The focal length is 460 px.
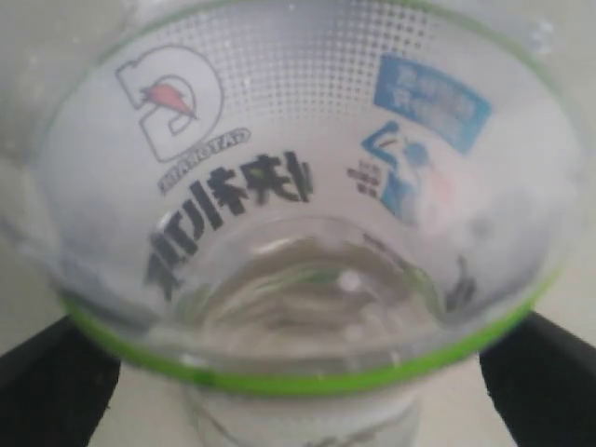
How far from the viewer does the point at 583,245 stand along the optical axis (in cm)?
21.8

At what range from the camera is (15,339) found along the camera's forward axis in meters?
0.199

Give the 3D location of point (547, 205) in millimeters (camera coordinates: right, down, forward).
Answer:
(130, -1, 241)

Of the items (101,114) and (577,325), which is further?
(101,114)

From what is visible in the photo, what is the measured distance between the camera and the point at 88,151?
0.262 m

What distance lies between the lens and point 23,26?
1.145ft

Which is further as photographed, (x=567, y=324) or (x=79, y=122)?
(x=79, y=122)

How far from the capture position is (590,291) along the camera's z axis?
0.665 ft

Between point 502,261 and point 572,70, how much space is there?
0.530 ft

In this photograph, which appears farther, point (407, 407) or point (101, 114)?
point (101, 114)

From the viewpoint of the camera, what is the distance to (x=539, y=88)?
291mm

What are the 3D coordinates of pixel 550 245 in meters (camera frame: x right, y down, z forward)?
(0.124, 0.019, 0.226)

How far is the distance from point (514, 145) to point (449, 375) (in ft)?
0.473

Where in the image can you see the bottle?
(298, 186)

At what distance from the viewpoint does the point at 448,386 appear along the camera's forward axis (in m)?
0.181

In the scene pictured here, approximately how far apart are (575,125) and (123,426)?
0.280 meters

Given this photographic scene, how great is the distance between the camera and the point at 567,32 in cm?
33.1
